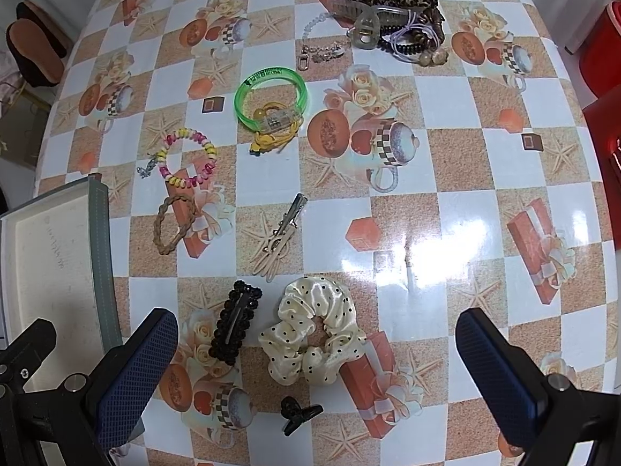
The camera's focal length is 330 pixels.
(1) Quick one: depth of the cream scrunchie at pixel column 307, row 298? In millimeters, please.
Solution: Approx. 272 millimeters
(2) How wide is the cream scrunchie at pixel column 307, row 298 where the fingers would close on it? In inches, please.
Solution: Approx. 3.1 inches
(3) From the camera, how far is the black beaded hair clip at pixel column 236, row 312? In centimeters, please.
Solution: Approx. 28.7 centimeters
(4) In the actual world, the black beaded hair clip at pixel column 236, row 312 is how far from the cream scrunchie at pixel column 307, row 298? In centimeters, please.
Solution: Approx. 7.0 centimeters
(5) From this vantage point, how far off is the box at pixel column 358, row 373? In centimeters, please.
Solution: Approx. 27.3 centimeters
